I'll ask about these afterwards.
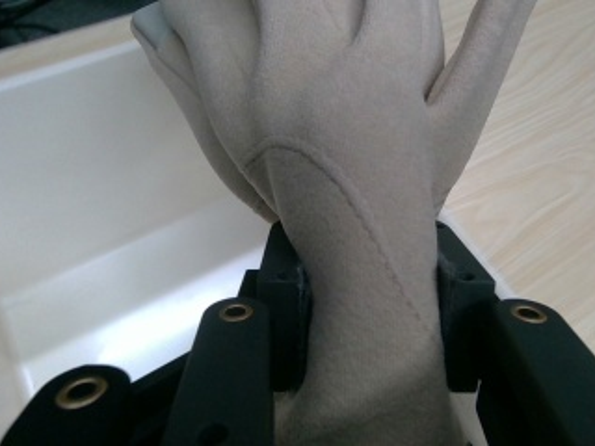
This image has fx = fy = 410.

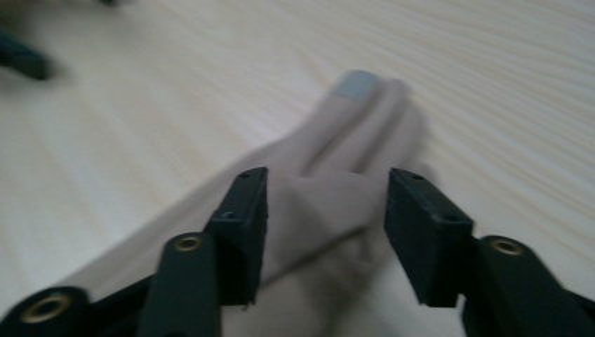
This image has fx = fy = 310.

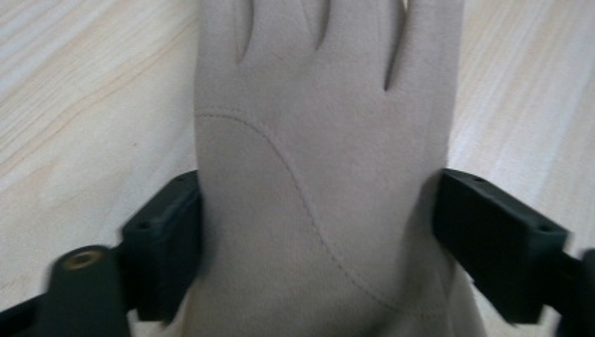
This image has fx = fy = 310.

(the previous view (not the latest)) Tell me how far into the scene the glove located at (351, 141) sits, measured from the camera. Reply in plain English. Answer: About 14.3cm.
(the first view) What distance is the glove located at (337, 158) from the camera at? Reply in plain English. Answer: Estimated at 8.4cm.
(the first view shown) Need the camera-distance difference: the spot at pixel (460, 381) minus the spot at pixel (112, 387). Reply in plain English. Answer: About 2.0cm further away.
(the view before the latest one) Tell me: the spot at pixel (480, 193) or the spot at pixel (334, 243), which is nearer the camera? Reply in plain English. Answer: The spot at pixel (334, 243) is closest.
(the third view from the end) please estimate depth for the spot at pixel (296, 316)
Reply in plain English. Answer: Maybe 7.9cm.
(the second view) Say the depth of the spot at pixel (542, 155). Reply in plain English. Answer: Maybe 15.6cm.
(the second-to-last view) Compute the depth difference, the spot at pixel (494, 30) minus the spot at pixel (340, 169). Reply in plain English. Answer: Just about 7.3cm.
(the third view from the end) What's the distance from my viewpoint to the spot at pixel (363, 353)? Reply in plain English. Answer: 7.7cm from the camera.
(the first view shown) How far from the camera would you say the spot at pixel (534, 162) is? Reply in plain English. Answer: 34.5cm from the camera.
